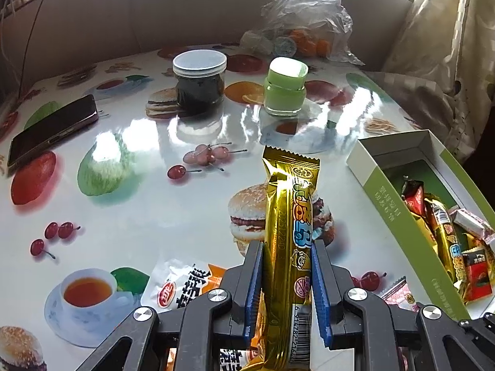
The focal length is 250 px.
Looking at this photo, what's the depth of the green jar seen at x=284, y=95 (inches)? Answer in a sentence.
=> The camera sees the green jar seen at x=284, y=95 at a depth of 11.4 in.
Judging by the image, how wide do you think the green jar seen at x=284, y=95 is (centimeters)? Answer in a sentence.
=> Side to side, the width of the green jar seen at x=284, y=95 is about 5.0 cm.
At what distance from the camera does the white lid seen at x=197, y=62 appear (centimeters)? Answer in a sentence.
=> The camera is separated from the white lid seen at x=197, y=62 by 26.3 cm.
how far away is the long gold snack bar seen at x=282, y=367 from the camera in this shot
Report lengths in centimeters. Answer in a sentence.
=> The range from the camera to the long gold snack bar seen at x=282, y=367 is 8.3 cm.
